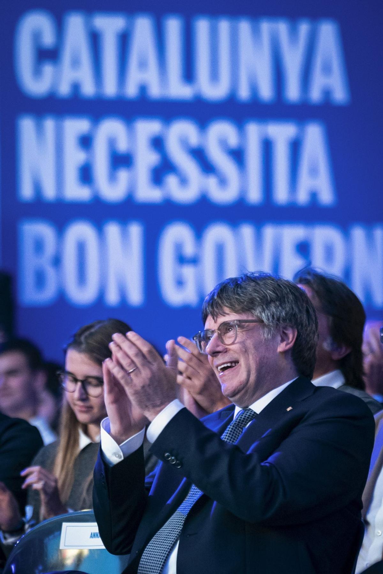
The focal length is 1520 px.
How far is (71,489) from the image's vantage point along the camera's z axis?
230 inches

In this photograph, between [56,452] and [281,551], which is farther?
[56,452]

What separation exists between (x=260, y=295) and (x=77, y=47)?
5504 mm

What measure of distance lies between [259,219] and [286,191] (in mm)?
252

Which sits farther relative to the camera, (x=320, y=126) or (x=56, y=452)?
(x=320, y=126)

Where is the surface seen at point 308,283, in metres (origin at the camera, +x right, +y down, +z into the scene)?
(0.44, -0.02, 5.77)

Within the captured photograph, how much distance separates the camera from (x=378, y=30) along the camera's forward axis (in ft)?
31.6

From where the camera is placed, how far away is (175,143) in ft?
30.3

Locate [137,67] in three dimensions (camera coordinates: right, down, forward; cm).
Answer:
(-33, -135, 933)

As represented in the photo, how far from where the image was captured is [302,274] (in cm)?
593

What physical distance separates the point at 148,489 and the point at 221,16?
5567 mm

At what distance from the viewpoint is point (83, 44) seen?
9266mm

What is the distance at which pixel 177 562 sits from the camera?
3.62 metres

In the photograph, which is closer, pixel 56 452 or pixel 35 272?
pixel 56 452

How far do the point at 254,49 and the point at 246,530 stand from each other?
625 centimetres

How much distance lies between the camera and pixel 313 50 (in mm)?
9414

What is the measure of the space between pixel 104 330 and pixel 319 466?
8.60 feet

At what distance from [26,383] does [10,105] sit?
5.59 ft

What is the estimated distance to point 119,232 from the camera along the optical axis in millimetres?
9156

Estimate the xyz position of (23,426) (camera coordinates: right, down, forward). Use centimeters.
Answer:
(-72, 60, 653)

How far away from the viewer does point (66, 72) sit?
30.4ft

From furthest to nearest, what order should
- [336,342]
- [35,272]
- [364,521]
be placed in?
1. [35,272]
2. [336,342]
3. [364,521]

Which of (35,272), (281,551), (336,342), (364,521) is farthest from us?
(35,272)
